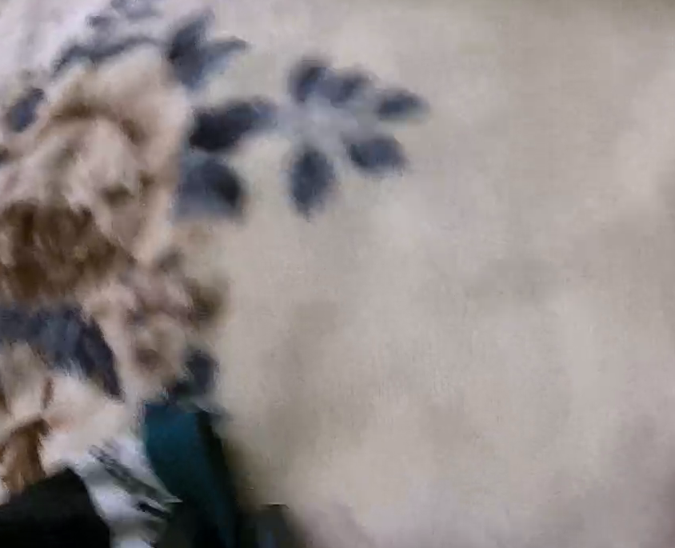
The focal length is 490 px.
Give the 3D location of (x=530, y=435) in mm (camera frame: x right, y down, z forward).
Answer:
(50, 37, 112)

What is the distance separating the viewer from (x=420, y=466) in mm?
115

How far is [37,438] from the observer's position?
13.7cm

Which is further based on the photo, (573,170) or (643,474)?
(573,170)

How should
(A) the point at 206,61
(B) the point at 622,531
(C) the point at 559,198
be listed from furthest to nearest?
(A) the point at 206,61
(C) the point at 559,198
(B) the point at 622,531

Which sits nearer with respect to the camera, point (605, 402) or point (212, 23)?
point (605, 402)

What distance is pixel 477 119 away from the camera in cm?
14.4

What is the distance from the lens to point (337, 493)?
0.380 feet

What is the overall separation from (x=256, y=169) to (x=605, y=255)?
0.10 m

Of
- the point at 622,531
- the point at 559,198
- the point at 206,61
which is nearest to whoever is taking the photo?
the point at 622,531

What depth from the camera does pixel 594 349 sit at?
0.383 feet

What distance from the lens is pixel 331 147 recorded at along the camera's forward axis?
14.8cm

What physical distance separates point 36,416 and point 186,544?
0.09 m

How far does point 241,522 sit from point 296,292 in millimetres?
64

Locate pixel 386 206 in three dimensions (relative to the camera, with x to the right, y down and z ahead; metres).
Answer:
(0.014, -0.019, 0.139)

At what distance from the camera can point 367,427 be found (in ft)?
0.39

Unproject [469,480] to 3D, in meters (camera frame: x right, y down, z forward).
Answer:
(0.034, 0.048, 0.111)

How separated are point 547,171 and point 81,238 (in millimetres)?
153

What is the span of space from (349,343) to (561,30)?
0.14 metres

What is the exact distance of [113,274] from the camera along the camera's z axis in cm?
15.0

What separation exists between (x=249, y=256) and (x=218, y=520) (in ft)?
0.24

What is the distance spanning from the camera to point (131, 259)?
15.0 cm
